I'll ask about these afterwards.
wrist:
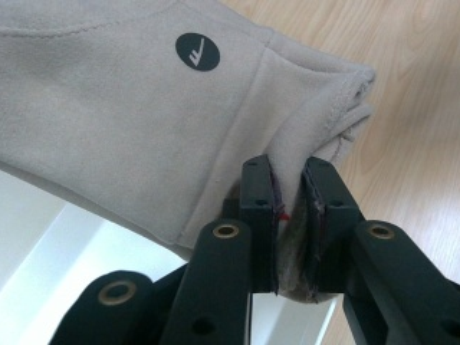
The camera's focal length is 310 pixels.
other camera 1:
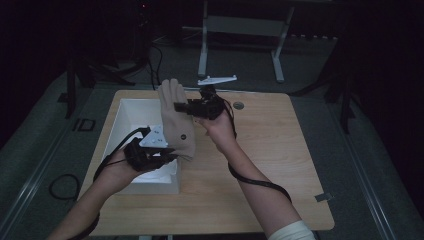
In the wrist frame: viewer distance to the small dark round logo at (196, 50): 15.2 cm
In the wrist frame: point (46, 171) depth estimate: 11.0 cm
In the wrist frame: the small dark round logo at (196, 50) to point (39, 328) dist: 28.2 cm
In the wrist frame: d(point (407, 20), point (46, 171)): 42.7 cm
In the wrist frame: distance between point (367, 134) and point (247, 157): 24.0 cm
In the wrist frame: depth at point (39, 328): 28.7 cm
